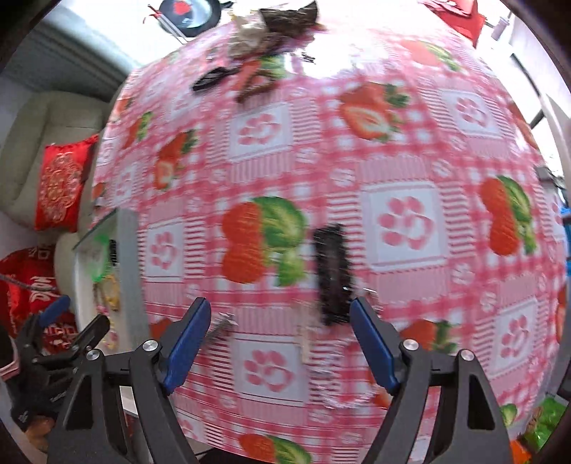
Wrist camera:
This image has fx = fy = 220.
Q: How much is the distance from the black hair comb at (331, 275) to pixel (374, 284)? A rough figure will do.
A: approx. 4 centimetres
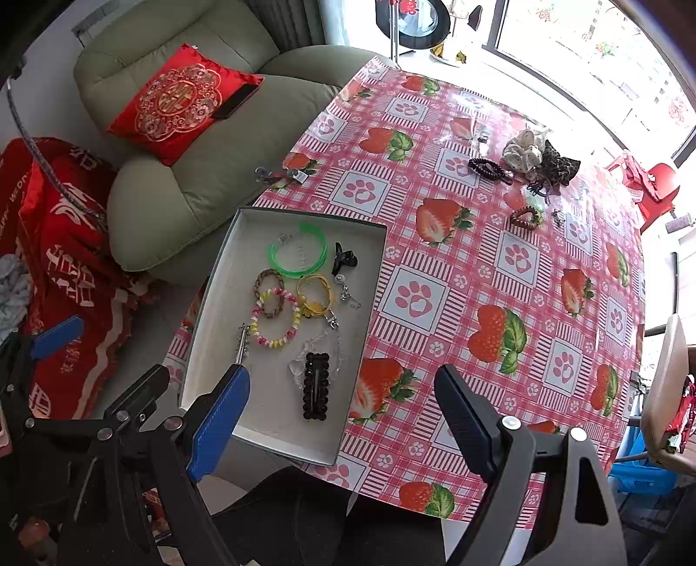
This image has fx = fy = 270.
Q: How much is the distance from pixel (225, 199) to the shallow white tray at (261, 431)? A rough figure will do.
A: approx. 52 centimetres
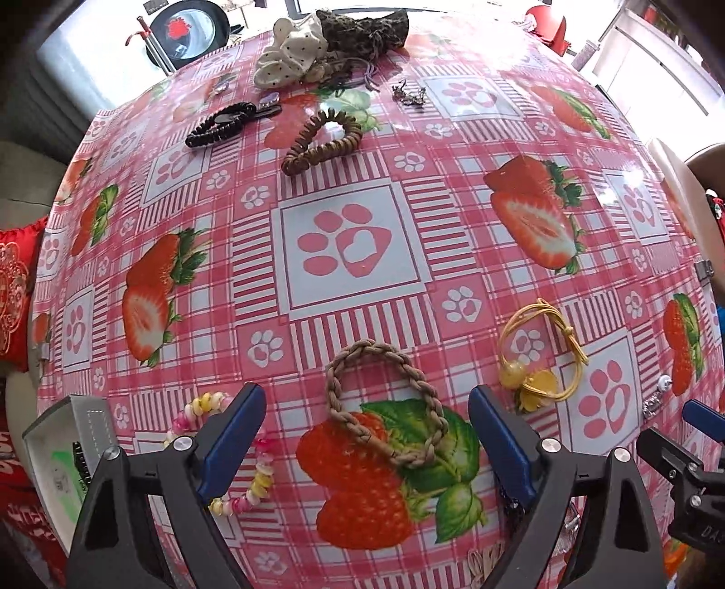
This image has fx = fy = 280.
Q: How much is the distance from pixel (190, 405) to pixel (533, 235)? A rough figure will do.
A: approx. 21 centimetres
